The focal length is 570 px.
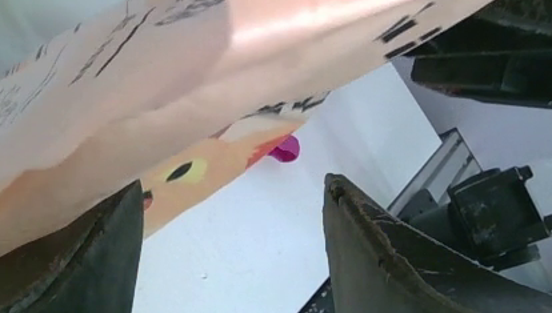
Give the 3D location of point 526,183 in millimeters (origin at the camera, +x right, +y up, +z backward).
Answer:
(223, -23, -529)

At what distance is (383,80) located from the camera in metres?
0.789

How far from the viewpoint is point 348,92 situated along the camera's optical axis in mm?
701

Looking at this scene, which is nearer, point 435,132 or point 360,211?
point 360,211

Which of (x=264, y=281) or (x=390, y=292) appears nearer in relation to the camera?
(x=390, y=292)

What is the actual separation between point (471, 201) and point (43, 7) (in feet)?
1.339

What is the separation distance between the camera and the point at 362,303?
10.0cm

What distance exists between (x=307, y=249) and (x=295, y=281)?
0.039 meters

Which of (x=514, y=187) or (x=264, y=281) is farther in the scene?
(x=514, y=187)

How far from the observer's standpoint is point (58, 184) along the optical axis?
123 mm

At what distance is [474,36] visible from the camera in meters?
0.198

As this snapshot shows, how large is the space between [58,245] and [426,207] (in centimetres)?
63.8

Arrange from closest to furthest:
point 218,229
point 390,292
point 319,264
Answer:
point 390,292 → point 218,229 → point 319,264

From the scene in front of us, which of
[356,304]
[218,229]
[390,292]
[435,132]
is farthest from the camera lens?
[435,132]

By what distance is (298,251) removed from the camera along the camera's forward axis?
50.6cm

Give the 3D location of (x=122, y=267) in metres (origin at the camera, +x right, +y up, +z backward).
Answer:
(-0.031, -0.022, -0.116)

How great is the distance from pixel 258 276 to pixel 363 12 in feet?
1.211

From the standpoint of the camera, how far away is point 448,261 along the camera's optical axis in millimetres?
92

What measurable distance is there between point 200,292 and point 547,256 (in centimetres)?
61.7

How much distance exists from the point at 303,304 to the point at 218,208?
109 mm

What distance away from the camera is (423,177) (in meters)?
0.738

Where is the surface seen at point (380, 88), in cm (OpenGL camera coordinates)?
(13.9, 9.2, -77.3)

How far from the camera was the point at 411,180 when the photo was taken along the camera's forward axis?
720 millimetres
